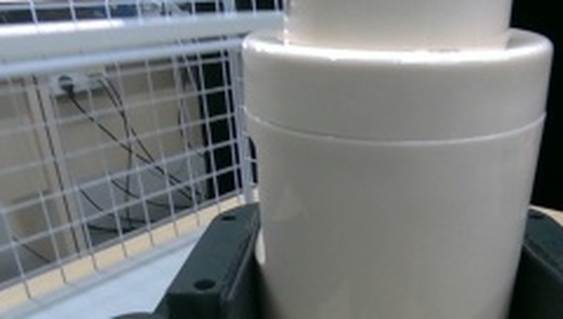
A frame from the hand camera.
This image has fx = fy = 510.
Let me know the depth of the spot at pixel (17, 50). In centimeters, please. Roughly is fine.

Around 21 cm

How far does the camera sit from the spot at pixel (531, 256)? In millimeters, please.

Around 80 mm

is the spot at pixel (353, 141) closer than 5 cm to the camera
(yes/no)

No

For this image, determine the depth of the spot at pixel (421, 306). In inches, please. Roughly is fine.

Around 3 in

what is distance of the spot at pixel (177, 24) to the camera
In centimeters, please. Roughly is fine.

Around 26 cm

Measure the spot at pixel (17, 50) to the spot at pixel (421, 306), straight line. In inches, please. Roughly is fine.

Around 8 in

